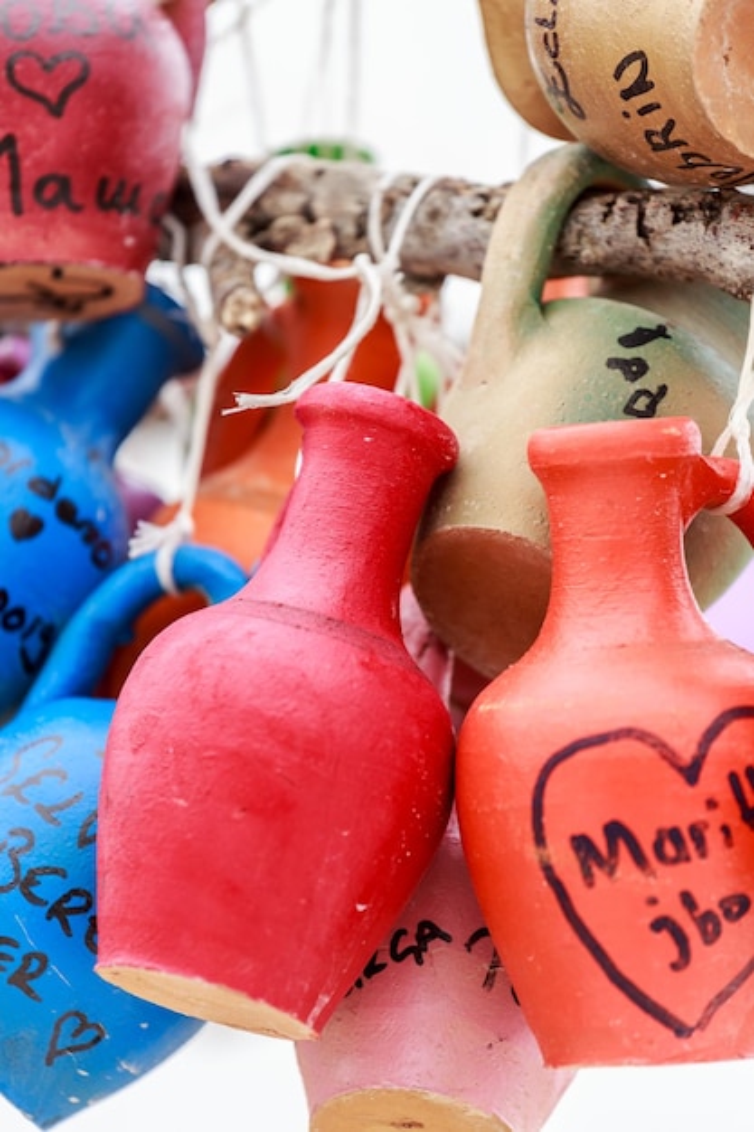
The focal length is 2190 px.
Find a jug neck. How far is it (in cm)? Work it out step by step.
Location: (353, 505)
Edge pixels: (320, 613), (387, 393)
Apparent span = √((387 - 320)² + (613 - 393)²) = 230 px
True span ≈ 3.2 cm
Distance from the camera = focal length × true span / apparent span = 2190 × 3.2 / 230 = 30.5 cm
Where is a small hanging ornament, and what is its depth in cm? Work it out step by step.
Location: (282, 745)
Edge pixels: (207, 1017), (386, 393)
Apparent span = √((386 - 207)² + (1017 - 393)²) = 649 px
True span ≈ 8.5 cm
Distance from the camera = focal length × true span / apparent span = 2190 × 8.5 / 649 = 28.7 cm
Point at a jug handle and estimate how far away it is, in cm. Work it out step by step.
Location: (530, 248)
Edge pixels: (465, 384), (581, 143)
Apparent span = √((581 - 465)² + (384 - 143)²) = 267 px
True span ≈ 4.1 cm
Distance from the camera = focal length × true span / apparent span = 2190 × 4.1 / 267 = 33.6 cm
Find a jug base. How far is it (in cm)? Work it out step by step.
Location: (207, 1000)
Edge pixels: (96, 968), (317, 1035)
Apparent span = √((317 - 96)² + (1035 - 968)²) = 231 px
True span ≈ 3.1 cm
Distance from the camera = focal length × true span / apparent span = 2190 × 3.1 / 231 = 29.4 cm
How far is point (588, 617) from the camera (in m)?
0.291
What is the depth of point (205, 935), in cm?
28.3
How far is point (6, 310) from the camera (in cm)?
38.2
